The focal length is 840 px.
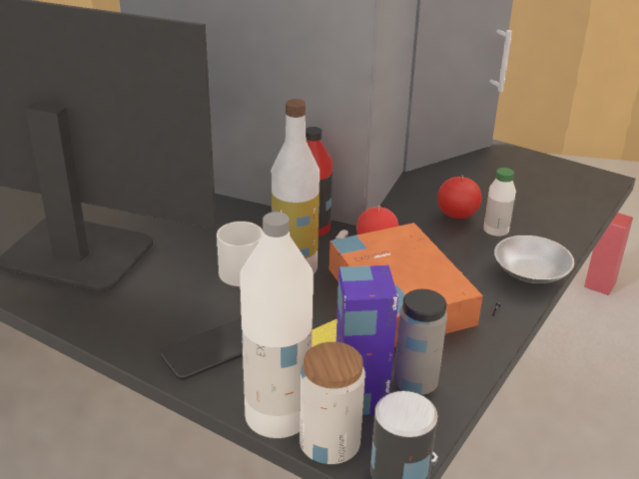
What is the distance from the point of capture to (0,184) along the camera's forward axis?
1418 mm

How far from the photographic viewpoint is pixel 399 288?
1.286m

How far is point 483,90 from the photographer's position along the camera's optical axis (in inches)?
67.93

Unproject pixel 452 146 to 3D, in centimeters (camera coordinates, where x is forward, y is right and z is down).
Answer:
(175.5, 27.7, -19.4)

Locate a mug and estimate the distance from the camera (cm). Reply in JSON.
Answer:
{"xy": [236, 254], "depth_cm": 134.8}

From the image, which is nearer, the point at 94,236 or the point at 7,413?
the point at 94,236

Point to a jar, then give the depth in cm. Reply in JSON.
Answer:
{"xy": [331, 402], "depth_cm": 100.5}

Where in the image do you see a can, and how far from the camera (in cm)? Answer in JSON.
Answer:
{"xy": [403, 436], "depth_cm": 97.1}

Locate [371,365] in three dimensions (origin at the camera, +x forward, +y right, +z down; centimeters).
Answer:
(109.2, 6.8, 16.3)

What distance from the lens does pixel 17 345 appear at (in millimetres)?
2617

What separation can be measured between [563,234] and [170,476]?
123.6 cm

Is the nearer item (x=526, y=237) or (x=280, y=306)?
(x=280, y=306)

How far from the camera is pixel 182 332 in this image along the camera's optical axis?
128.1 cm

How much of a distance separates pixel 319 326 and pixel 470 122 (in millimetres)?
667

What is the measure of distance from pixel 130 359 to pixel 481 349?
51.9cm

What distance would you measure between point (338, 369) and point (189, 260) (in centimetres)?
51.3

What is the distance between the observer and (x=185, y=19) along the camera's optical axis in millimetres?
1460

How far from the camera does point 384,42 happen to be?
54.93 inches

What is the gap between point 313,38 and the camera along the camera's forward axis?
1386mm

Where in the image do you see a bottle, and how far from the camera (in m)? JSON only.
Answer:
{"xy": [298, 184], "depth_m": 1.300}

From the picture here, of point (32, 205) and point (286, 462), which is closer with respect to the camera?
point (286, 462)
